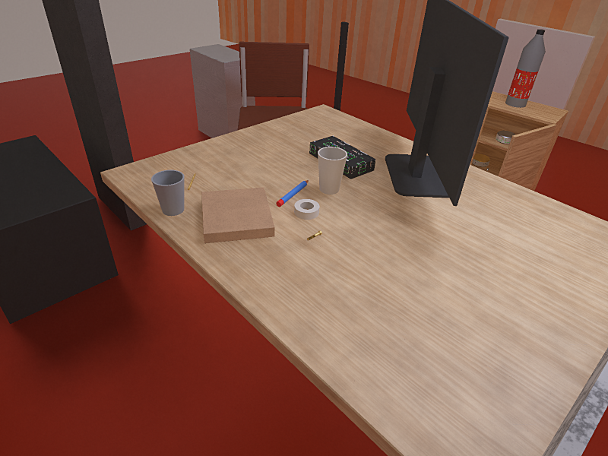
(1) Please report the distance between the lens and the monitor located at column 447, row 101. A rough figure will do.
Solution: 38 inches
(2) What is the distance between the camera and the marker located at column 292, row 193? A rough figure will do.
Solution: 41 inches
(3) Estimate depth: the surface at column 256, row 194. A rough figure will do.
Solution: 39 inches
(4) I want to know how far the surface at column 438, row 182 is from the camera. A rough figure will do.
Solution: 44 inches
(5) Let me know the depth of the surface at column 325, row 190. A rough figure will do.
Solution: 42 inches
